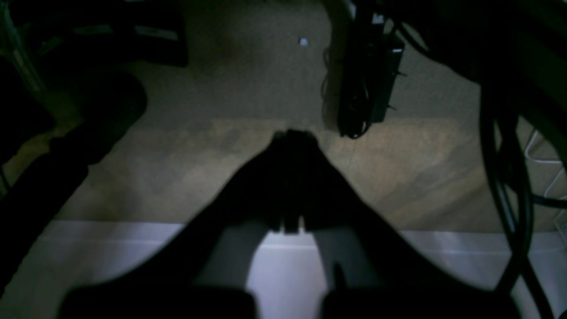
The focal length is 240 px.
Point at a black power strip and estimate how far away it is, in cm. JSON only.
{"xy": [369, 75], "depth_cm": 56.6}
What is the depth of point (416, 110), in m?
0.70
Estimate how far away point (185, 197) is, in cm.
100.1
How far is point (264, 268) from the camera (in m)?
1.08
